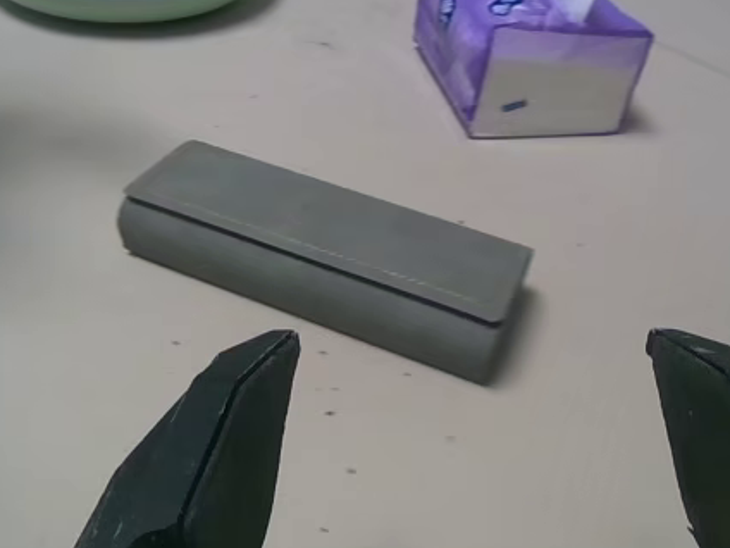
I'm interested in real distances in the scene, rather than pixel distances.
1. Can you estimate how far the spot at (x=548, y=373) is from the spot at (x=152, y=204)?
16 centimeters
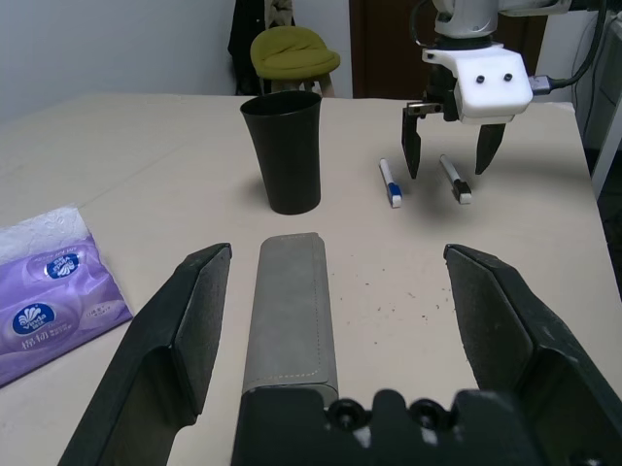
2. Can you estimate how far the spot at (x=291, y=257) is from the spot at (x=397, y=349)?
11 centimeters
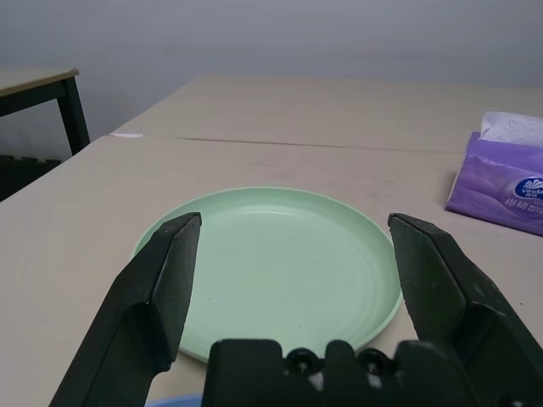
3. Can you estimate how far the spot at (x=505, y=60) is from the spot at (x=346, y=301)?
134 centimeters
